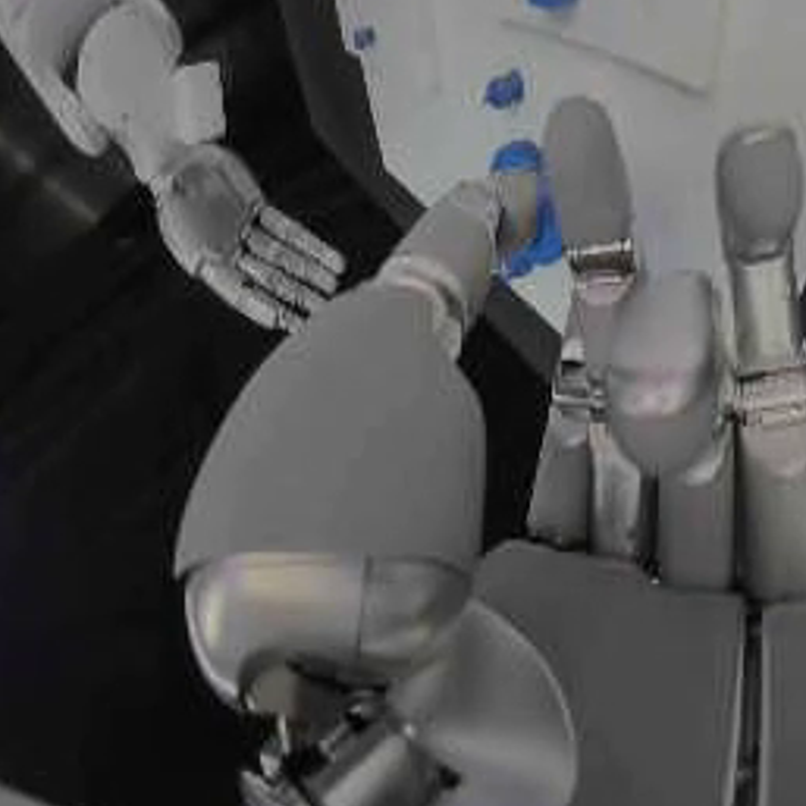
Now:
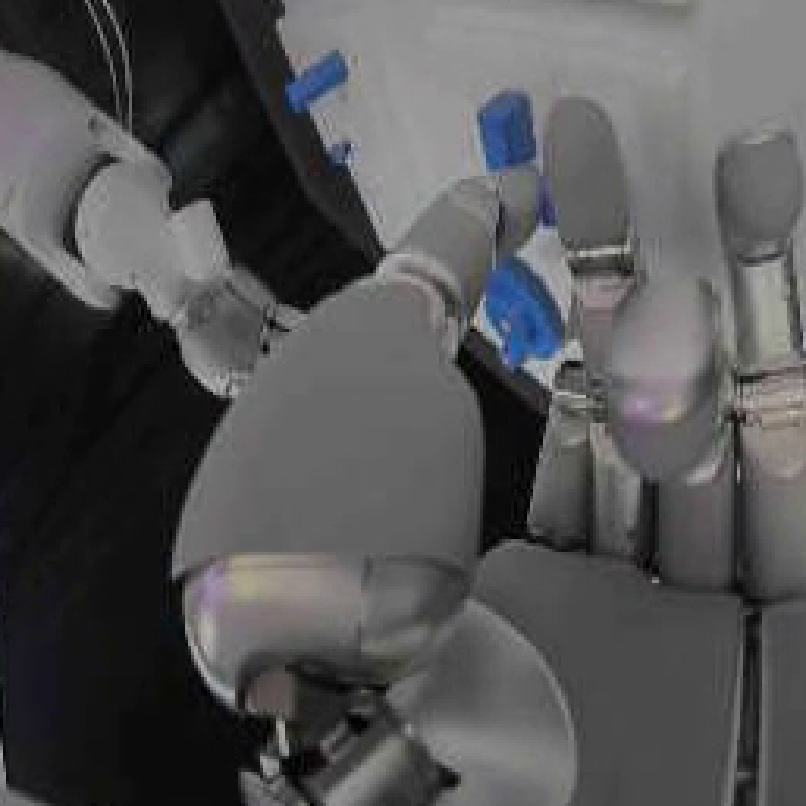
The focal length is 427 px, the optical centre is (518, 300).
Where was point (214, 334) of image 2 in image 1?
[196, 211]
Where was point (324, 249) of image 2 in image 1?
[319, 200]
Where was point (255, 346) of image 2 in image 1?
[236, 236]
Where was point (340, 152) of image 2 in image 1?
[358, 40]
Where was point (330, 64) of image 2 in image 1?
out of view
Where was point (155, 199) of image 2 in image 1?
[161, 53]
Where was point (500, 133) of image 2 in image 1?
out of view
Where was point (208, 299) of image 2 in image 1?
[195, 175]
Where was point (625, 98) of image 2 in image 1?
out of view
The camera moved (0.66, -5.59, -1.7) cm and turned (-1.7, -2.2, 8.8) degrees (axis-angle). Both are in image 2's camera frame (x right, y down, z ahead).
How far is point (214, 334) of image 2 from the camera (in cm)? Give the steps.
Match in image 1: (196, 211)
Lens distortion: too large to triangulate
Depth ≈ 31.0 cm
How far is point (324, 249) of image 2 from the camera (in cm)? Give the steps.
Match in image 1: (319, 200)
Lens distortion: too large to triangulate
Depth ≈ 116.0 cm
